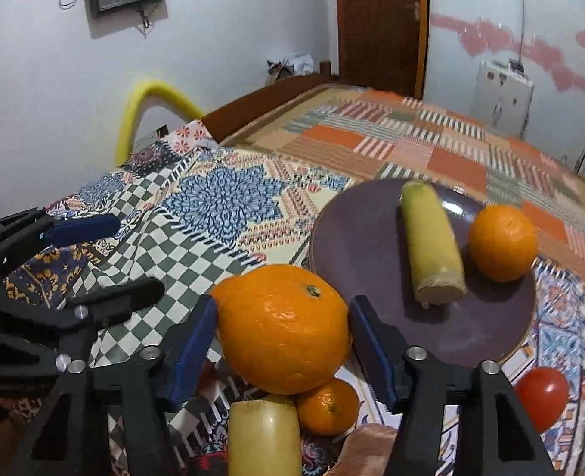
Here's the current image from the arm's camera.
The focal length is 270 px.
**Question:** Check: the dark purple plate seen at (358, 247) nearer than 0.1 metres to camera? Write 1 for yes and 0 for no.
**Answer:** 0

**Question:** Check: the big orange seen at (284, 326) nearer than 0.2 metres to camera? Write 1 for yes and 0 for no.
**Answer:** 1

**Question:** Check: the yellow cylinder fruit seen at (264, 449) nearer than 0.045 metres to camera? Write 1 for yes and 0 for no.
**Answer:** 0

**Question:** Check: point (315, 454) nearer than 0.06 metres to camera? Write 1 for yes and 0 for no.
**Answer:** 0

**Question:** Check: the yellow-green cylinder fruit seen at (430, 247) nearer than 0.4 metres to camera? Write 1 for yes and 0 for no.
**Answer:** 1

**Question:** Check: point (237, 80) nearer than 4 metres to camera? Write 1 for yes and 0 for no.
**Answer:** 1

